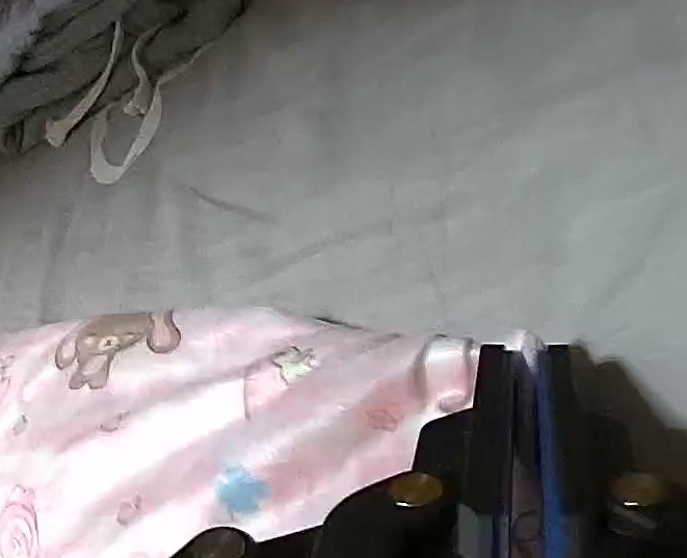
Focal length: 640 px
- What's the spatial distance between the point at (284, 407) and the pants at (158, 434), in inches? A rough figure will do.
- 2 inches
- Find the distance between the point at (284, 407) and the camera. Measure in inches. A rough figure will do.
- 6 inches
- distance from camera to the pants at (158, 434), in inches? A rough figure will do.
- 7 inches
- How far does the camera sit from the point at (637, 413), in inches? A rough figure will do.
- 5 inches
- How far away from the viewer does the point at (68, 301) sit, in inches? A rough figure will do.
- 12 inches
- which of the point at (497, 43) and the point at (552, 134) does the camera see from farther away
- the point at (497, 43)
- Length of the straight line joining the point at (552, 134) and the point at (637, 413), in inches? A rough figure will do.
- 3 inches
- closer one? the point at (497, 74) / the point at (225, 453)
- the point at (225, 453)
